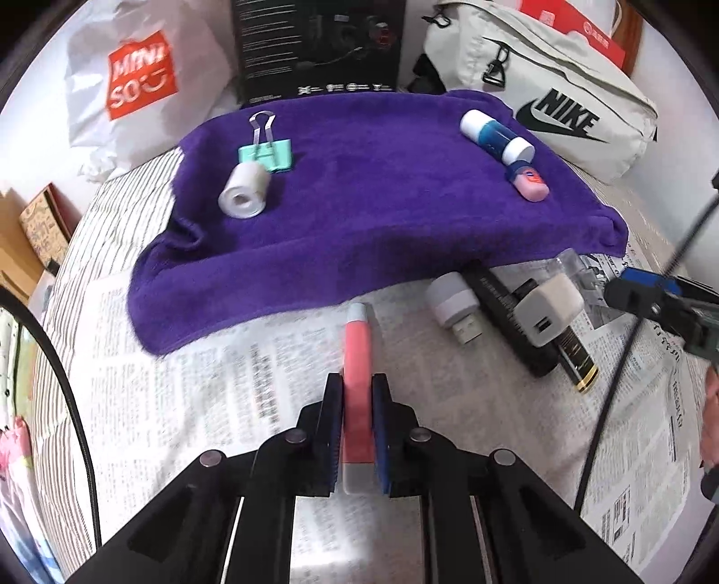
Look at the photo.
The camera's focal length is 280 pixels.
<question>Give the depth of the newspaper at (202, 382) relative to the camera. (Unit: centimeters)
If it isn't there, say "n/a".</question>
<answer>I'd estimate 12.4 cm.</answer>
